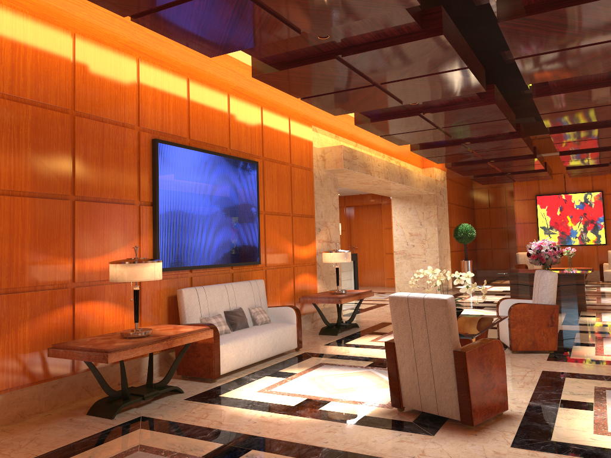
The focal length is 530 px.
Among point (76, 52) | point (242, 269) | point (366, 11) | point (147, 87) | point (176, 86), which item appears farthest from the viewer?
point (242, 269)

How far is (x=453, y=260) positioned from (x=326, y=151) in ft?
30.9

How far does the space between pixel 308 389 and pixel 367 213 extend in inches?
505

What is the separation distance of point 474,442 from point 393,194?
36.7 ft

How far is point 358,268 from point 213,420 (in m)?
13.7

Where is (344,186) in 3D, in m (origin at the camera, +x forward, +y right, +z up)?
(12.25, 0.91, 0.50)

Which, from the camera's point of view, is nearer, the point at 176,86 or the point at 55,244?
the point at 55,244

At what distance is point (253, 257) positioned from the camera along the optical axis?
7261mm

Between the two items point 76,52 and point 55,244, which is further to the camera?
point 76,52

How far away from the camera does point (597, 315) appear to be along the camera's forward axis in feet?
30.3

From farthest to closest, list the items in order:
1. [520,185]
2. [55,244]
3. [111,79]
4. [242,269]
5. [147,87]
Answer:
[520,185], [242,269], [147,87], [111,79], [55,244]

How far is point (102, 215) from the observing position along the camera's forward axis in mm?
5148

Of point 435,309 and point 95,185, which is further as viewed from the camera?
point 95,185

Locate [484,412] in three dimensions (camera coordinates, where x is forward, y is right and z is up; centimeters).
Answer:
(384, 130, -149)

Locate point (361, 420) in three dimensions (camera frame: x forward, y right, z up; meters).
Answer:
(4.07, 0.43, -1.64)

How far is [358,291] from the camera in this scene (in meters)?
8.53

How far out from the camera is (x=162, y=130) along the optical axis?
595 cm

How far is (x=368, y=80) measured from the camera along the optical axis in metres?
6.26

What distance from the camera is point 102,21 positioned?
5.33 m

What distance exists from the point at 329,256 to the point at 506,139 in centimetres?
449

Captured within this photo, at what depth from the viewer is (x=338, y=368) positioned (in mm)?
5851

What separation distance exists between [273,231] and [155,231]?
244 cm

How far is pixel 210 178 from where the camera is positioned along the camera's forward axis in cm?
655
